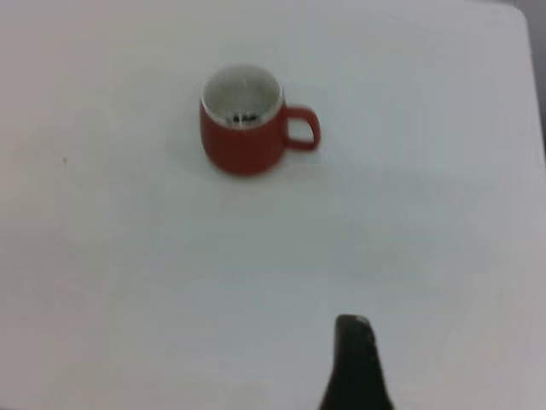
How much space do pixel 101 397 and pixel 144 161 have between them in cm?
24.6

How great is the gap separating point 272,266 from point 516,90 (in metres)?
0.364

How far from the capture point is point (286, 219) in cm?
54.0

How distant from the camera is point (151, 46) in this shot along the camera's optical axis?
65.2 centimetres

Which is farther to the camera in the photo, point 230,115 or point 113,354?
point 230,115

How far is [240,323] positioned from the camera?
48.9 cm

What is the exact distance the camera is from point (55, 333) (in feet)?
1.592

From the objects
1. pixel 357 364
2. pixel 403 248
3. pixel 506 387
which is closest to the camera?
pixel 357 364

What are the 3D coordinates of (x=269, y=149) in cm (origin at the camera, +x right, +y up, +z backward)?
(0.1, 6.2, -53.0)

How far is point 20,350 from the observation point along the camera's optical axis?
477mm

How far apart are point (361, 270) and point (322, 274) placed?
3.9 cm

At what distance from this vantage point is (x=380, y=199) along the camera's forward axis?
550 millimetres

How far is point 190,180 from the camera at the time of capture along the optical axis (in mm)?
561

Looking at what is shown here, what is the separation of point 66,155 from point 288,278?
283 millimetres

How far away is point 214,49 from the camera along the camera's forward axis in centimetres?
64.9

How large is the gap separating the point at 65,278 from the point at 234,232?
6.69 inches

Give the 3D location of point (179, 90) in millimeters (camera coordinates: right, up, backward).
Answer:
(-105, 141, -619)

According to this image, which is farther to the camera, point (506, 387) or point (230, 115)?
point (230, 115)

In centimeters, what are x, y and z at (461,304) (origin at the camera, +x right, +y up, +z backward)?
(18.3, -9.0, -49.7)

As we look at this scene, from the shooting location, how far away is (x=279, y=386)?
1.518ft

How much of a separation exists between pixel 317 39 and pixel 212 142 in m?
0.227

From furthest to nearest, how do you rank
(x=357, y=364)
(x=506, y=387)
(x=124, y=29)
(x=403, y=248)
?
(x=124, y=29), (x=403, y=248), (x=506, y=387), (x=357, y=364)

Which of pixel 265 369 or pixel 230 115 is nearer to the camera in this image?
pixel 265 369
